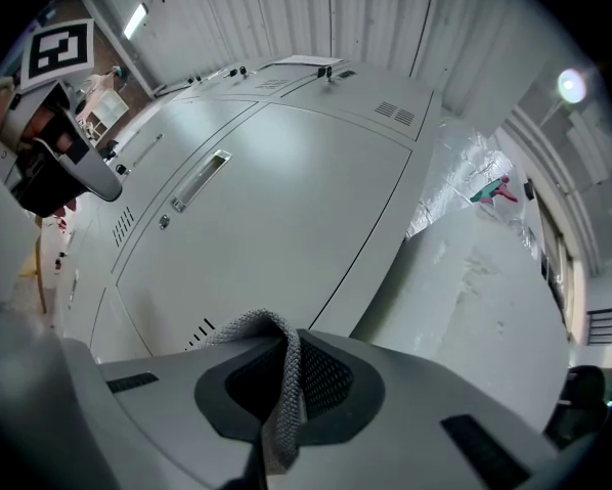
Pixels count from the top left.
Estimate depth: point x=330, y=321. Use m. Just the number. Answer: 0.124
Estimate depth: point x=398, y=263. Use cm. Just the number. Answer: 15.3
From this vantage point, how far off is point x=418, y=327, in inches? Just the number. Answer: 4.0
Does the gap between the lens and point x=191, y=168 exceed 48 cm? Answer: No
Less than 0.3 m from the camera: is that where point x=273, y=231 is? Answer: Yes
